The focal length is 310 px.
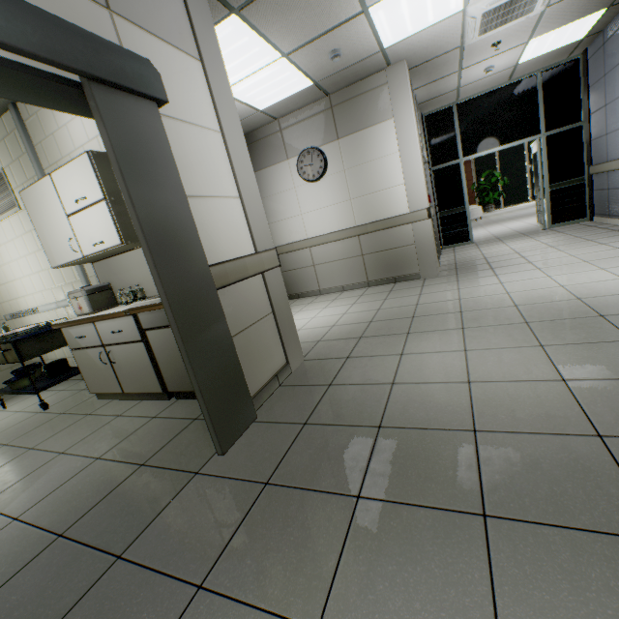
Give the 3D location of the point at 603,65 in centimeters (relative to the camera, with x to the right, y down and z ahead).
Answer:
(518, -431, 546)

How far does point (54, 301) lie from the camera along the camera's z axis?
13.8 ft

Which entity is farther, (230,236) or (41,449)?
(41,449)

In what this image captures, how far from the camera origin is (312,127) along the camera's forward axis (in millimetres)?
5367

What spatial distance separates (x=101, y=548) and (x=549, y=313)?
11.7 ft

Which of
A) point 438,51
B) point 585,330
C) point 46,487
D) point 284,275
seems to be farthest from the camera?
point 284,275

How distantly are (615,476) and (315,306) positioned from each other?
4.39 metres

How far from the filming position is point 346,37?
3.66 m

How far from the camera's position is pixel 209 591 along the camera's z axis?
45.6 inches

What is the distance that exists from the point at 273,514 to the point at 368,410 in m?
0.86

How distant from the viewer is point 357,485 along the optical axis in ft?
4.80

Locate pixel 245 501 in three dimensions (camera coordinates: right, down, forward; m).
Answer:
(-0.32, 0.95, 1.54)

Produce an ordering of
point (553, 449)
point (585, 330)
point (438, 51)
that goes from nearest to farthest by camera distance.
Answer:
1. point (553, 449)
2. point (585, 330)
3. point (438, 51)

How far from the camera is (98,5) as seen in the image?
1649 mm

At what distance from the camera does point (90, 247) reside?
2.95m

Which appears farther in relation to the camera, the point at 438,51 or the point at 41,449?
the point at 438,51

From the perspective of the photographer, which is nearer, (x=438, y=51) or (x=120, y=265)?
(x=120, y=265)

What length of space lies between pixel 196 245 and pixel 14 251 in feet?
13.3

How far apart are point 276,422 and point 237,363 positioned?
0.49 m

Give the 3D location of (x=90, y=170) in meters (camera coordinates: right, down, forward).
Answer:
(-1.87, -1.19, 2.64)

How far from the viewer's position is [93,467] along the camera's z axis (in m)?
2.18

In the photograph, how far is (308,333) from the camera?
3.98 m

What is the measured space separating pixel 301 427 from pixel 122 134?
195cm
